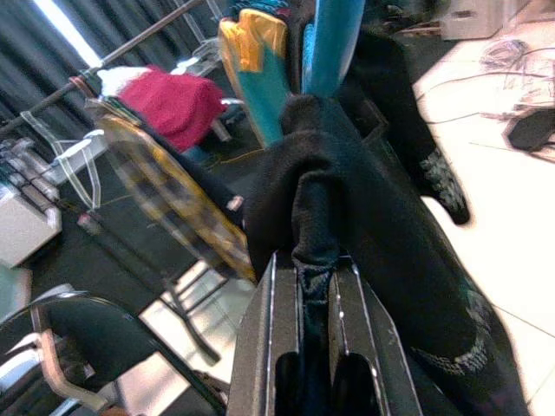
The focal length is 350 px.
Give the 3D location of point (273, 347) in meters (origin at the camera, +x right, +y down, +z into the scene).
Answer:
(-0.001, 0.027, 0.067)

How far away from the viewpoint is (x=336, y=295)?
0.078 m

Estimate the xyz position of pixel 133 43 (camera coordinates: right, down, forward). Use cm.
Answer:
(-34.8, -39.4, 84.3)

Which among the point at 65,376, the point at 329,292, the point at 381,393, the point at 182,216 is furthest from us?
the point at 182,216

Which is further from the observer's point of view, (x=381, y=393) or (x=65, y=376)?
(x=65, y=376)

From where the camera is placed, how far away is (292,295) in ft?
0.258

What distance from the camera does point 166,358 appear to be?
1.890 ft

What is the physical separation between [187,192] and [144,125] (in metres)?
0.192

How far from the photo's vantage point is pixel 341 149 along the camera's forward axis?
92mm

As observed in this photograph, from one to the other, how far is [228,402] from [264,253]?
4.6cm

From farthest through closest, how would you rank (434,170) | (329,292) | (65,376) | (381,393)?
(65,376), (434,170), (329,292), (381,393)

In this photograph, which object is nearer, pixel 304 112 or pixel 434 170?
pixel 304 112

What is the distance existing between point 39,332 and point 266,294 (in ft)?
1.969

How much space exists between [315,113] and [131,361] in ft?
1.988

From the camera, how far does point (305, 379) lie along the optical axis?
73 millimetres

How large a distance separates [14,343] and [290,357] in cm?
63.2

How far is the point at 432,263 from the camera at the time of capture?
0.349 ft

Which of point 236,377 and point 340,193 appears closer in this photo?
point 236,377

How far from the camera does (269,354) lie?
65 mm

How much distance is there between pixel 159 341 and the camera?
1.897ft

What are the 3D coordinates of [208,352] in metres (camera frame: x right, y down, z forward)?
(-0.218, 0.460, 1.098)

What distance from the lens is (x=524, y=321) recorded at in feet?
2.810
